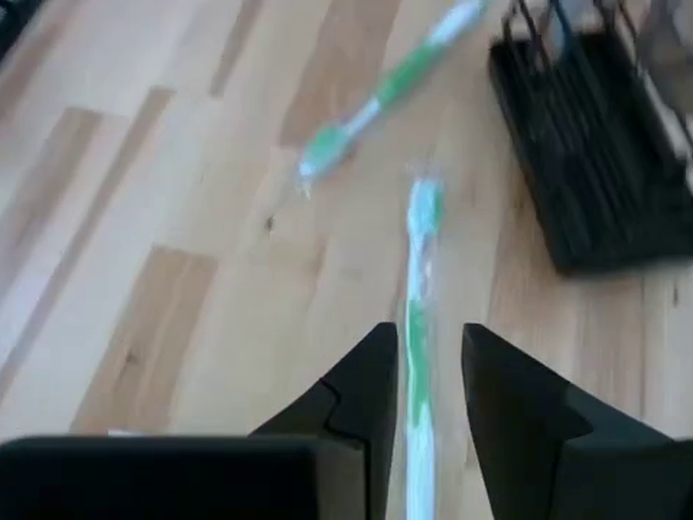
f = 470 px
<question>what's the real distance the point at (36, 197) to the point at (111, 197)
1: 1.6in
2: 0.9in
3: 0.5in
4: 0.3in</question>
<answer>1: 1.6in</answer>
<question>what is distance between the point at (614, 244) and the point at (407, 153)
1: 4.8in
2: 0.5in
3: 1.0in
4: 2.2in</question>
<answer>1: 4.8in</answer>
<question>What is the direct line distance between the point at (259, 241) and the point at (150, 308)?
1: 2.5in
2: 10.5in
3: 6.5in
4: 4.0in</question>
<answer>1: 2.5in</answer>
<question>Farther one, the point at (407, 153) or the point at (614, 244)?
1: the point at (614, 244)
2: the point at (407, 153)</question>
<answer>2: the point at (407, 153)</answer>
<question>i need the depth for the point at (485, 418)
1: 11.1in
2: 20.3in
3: 3.3in
4: 6.0in</question>
<answer>3: 3.3in</answer>
<question>Depth reading at the point at (36, 197)?
1: 10.7in
2: 21.8in
3: 5.3in</question>
<answer>1: 10.7in</answer>
